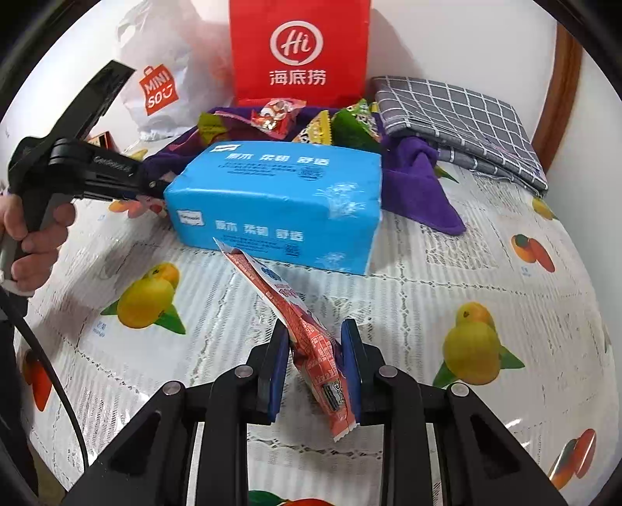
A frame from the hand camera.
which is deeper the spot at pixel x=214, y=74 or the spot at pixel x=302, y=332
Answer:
The spot at pixel x=214, y=74 is further.
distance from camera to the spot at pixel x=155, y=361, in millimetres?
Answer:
Around 122mm.
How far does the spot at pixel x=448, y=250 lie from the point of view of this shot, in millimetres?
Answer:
It's about 191mm away.
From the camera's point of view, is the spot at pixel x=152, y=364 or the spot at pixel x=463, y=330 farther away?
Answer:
I think the spot at pixel x=463, y=330.
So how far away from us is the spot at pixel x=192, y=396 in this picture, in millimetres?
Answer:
Maybe 66mm.
